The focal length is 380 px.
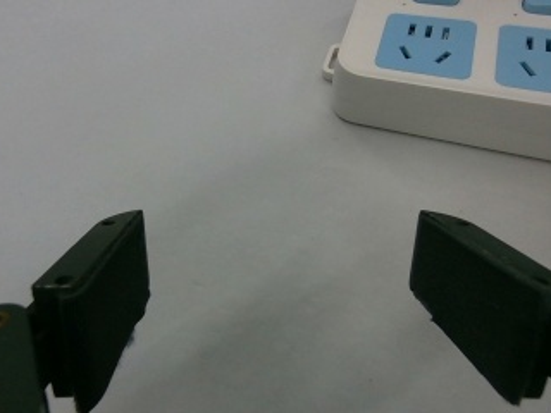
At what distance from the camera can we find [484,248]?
0.078 meters

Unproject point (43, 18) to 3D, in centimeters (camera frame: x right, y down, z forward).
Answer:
(-14.6, -11.9, 22.4)

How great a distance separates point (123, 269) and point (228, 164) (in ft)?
0.297

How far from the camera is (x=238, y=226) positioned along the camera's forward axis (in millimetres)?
146

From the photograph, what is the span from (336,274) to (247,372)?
0.148 feet

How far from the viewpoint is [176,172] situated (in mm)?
160

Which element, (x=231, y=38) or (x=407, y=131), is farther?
(x=231, y=38)

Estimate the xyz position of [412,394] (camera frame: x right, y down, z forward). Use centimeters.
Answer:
(4.1, 5.7, 11.5)

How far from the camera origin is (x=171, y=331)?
0.418 feet

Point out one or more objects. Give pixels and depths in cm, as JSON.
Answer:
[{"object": "power strip", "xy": [477, 78], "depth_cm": 13.8}]

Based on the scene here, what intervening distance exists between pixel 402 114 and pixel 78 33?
19.0 cm

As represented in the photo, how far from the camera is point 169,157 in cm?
16.5

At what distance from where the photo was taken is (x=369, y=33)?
154mm

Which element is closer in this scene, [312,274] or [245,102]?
[312,274]

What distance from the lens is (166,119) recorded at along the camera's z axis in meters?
0.176

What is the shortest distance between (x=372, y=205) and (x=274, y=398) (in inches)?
3.06

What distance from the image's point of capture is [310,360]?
0.121m

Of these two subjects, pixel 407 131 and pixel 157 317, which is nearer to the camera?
pixel 157 317
